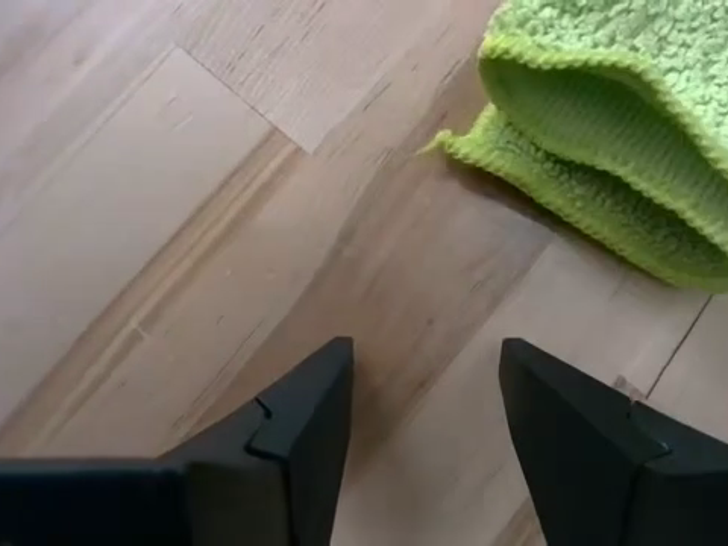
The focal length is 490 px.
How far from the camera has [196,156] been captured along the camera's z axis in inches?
4.51

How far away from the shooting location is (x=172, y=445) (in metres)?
0.109

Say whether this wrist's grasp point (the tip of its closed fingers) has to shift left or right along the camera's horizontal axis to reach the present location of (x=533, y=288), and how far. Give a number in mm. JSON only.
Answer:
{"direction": "right", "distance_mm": 23}

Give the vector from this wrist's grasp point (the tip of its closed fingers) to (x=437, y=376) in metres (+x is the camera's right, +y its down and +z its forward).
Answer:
(0.001, 0.003, 0.002)

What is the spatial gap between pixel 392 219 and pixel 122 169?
62 mm

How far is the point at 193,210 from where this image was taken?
113mm

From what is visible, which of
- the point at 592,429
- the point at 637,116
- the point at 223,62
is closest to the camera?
the point at 592,429

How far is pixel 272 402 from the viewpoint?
0.072m

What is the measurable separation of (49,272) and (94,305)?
0.013 m

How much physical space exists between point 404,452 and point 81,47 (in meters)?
0.119

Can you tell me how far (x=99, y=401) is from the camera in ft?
0.356

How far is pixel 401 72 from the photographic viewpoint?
118 mm

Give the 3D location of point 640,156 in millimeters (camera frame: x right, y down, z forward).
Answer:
(57, -24, 97)

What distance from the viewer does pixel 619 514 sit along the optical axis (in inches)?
2.37

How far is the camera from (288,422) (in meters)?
0.066

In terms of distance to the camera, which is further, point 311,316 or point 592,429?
point 311,316

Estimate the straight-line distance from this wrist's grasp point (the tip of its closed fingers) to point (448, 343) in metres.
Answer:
0.006

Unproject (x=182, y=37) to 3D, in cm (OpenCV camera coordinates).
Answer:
(-4.2, -5.5, 11.8)

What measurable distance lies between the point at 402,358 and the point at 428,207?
35 millimetres

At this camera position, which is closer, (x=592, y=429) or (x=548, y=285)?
(x=592, y=429)

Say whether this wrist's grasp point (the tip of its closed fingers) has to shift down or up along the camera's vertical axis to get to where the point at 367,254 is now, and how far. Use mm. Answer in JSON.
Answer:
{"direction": "up", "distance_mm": 24}

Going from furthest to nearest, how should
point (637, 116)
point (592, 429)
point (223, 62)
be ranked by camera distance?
1. point (223, 62)
2. point (637, 116)
3. point (592, 429)

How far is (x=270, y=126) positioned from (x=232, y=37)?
2.4cm

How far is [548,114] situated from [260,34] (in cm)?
7.0

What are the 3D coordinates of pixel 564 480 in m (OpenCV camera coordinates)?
(0.031, 0.032, 0.074)

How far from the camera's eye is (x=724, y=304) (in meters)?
0.113
